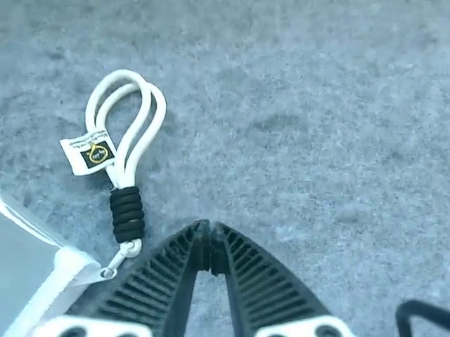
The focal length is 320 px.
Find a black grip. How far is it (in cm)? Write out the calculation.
Position in the image: (126, 211)
Edge pixels: (124, 188), (130, 241)
Size in the image = √((130 - 124)² + (241 - 188)²) = 53 px
Physical size ≈ 3.0 cm
Distance from the camera = focal length · physical size / size in the image = 320 · 3.0 / 53 = 18.1 cm
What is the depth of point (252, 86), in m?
0.221
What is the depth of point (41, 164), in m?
0.201
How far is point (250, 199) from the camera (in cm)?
19.3
